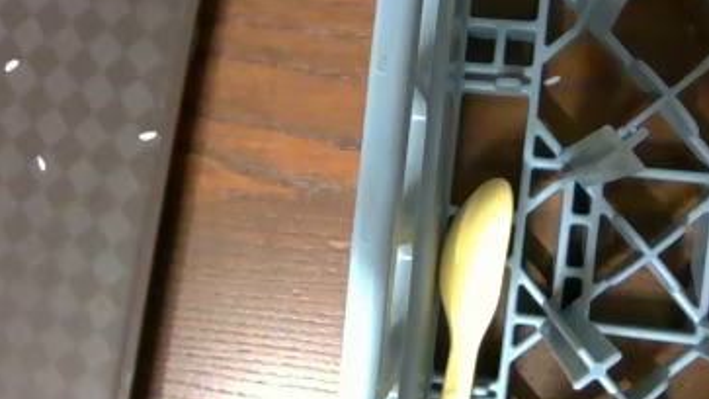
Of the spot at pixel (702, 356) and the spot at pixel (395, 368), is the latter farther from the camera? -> No
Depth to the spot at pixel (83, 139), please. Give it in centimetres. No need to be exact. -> 27
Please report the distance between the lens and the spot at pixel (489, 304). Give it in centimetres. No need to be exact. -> 21
